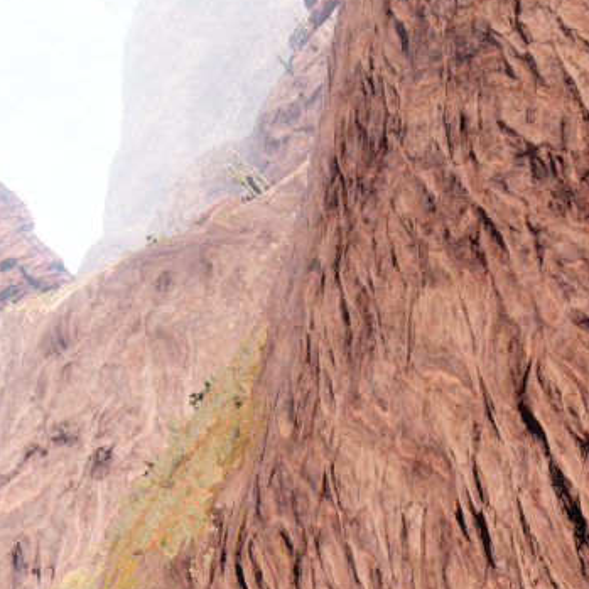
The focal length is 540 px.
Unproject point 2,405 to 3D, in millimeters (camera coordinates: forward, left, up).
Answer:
(30553, 13794, -4994)

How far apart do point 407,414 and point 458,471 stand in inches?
31.1

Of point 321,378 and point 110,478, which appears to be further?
point 110,478

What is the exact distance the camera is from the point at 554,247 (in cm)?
394

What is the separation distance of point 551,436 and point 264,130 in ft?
194

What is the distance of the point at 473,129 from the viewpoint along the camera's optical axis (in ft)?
16.2

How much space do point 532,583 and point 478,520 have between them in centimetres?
57

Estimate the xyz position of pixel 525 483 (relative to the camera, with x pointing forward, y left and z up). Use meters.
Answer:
(3.96, -1.69, -1.35)

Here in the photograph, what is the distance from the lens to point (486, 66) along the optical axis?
4.84m

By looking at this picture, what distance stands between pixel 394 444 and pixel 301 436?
160 centimetres

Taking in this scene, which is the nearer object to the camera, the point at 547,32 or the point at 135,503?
the point at 547,32

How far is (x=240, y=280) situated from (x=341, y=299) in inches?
789

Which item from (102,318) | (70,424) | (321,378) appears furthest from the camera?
(102,318)

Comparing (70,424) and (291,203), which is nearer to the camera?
(70,424)

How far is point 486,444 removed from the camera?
4357 mm

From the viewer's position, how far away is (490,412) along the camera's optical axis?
436cm

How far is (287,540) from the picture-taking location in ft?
21.3

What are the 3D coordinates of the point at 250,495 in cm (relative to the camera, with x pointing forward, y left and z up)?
(711, 44, -231)

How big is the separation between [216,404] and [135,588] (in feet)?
10.1

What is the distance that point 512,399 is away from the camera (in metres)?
4.15

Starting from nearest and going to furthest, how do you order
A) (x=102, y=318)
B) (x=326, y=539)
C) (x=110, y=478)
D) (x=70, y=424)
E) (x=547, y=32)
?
(x=547, y=32) < (x=326, y=539) < (x=110, y=478) < (x=70, y=424) < (x=102, y=318)

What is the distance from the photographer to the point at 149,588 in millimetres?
8082

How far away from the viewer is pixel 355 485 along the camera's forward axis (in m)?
5.75
